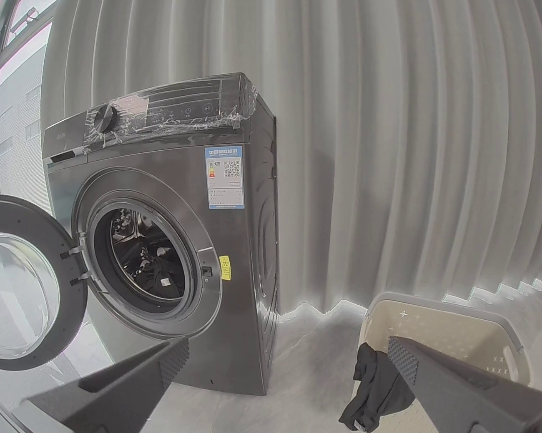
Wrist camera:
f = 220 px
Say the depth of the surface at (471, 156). ~67.1 cm
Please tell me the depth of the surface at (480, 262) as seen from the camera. ~77.5 cm
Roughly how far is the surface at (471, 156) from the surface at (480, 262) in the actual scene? ~53.5 cm
